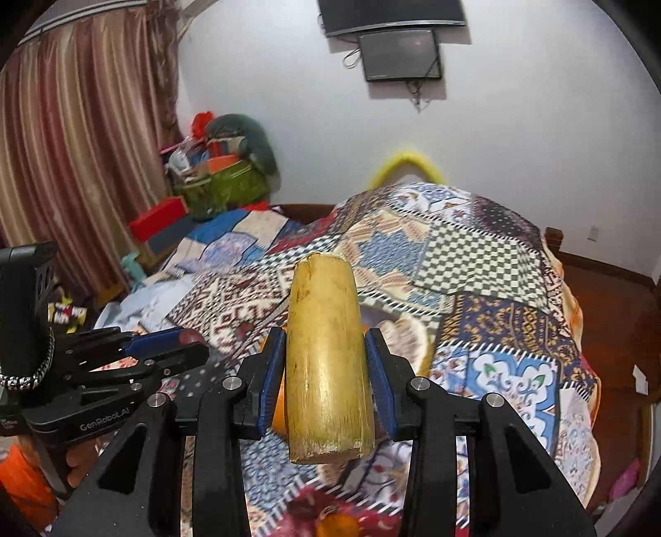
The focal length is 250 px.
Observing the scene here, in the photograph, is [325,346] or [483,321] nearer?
[325,346]

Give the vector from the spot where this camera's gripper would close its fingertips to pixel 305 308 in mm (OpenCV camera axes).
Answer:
(-9, -21, -12)

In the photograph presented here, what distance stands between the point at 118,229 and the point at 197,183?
67.2cm

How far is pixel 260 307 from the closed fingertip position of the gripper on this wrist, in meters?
0.260

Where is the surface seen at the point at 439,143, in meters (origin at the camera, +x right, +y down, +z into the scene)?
(0.613, -0.686, 1.115)

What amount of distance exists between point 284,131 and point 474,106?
3.777ft

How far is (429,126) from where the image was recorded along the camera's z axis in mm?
1083

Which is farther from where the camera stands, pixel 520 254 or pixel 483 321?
pixel 520 254

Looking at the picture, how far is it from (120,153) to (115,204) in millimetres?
360

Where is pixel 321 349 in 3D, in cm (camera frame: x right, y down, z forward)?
(-0.1, 3.1, 10.2)

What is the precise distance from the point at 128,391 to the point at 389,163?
4.829 feet

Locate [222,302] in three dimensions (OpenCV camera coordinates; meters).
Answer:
(-0.161, 0.045, 0.388)

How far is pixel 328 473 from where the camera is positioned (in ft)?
0.600

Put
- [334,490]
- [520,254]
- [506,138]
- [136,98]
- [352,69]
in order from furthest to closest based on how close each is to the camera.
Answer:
[136,98] > [352,69] > [506,138] > [520,254] > [334,490]

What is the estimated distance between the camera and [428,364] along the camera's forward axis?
9.29 inches

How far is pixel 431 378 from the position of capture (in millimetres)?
242

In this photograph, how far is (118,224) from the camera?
1.324 metres

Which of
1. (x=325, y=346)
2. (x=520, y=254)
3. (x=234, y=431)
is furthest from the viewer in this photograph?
(x=520, y=254)

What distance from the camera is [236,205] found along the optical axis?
1.210 metres

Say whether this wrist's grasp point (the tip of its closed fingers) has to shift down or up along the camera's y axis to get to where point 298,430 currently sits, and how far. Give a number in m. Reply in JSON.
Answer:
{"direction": "down", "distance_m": 0.023}

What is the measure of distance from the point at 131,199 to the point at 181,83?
42.98 inches

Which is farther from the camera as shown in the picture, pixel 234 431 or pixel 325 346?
pixel 325 346

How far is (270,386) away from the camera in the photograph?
0.081m

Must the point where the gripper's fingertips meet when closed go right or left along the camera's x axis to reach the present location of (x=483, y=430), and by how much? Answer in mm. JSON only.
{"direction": "right", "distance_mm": 47}

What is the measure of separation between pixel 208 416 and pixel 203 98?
2223mm

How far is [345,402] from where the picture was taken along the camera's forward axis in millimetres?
89

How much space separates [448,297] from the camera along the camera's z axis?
0.370 meters
